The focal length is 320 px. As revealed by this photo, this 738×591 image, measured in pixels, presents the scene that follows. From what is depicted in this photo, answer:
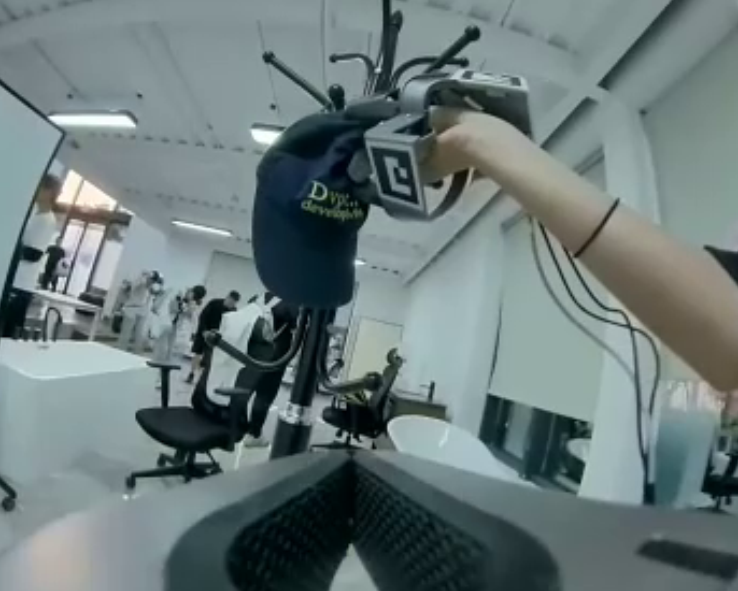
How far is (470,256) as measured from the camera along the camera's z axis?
3.50m

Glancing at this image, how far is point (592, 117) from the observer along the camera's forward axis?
1698 mm

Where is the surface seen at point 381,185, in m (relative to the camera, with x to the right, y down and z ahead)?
(0.012, -0.095, 0.271)

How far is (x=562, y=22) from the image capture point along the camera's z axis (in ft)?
4.45

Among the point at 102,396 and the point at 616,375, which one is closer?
the point at 616,375

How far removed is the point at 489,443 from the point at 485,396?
475mm

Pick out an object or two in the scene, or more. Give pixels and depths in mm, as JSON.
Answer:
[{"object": "cap", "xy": [310, 200], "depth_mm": 312}, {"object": "black coat rack", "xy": [302, 392], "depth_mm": 423}]

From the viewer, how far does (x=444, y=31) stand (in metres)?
1.49

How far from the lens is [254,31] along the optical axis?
1755mm

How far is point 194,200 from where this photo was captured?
14.336 feet

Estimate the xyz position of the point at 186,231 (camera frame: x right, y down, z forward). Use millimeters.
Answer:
(-2753, -973, 4419)

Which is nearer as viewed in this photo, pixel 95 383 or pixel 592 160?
pixel 95 383

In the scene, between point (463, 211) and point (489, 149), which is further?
point (463, 211)

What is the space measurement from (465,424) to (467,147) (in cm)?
313.8

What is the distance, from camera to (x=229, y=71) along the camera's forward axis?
2161mm

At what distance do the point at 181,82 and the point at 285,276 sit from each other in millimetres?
3118

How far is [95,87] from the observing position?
90.58 inches

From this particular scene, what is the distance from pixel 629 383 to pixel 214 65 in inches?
132.59
